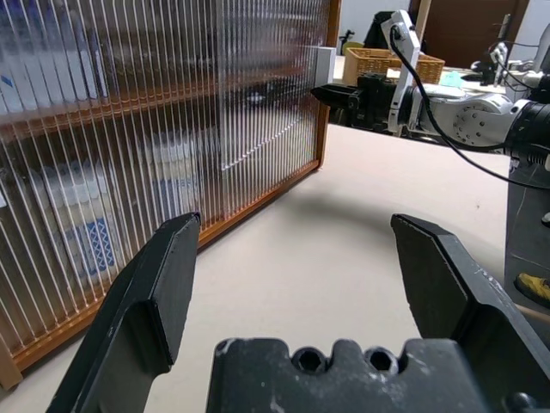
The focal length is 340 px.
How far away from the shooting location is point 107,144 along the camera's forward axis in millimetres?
241

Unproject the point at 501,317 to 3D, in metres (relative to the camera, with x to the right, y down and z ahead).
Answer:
(0.045, 0.022, 0.066)

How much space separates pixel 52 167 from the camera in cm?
21.5

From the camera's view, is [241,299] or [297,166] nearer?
[241,299]

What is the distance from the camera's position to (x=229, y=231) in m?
0.39

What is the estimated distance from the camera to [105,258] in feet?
0.88

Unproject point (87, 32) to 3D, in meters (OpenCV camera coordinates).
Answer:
(-0.118, -0.111, 0.209)

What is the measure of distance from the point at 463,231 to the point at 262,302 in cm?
26.4

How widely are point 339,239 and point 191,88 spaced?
0.22 meters

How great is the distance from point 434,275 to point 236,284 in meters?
0.25

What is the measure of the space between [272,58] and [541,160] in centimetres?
29.2

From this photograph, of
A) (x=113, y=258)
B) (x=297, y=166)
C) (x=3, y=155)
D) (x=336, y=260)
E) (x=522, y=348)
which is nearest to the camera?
(x=522, y=348)

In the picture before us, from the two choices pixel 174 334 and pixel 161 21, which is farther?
pixel 161 21

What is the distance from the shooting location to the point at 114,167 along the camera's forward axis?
25.0cm

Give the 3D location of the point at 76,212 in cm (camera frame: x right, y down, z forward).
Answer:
(-14.0, 0.3, 23.6)

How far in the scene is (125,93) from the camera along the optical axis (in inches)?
9.46

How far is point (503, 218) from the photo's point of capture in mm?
430

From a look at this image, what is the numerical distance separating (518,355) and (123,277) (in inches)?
3.16

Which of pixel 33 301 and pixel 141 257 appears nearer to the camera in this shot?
pixel 141 257

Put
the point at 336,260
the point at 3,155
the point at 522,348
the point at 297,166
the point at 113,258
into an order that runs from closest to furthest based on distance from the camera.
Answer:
the point at 522,348
the point at 3,155
the point at 113,258
the point at 336,260
the point at 297,166

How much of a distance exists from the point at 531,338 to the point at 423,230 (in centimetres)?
3.6

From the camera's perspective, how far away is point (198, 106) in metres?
0.30

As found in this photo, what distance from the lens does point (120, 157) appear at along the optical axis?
252 millimetres
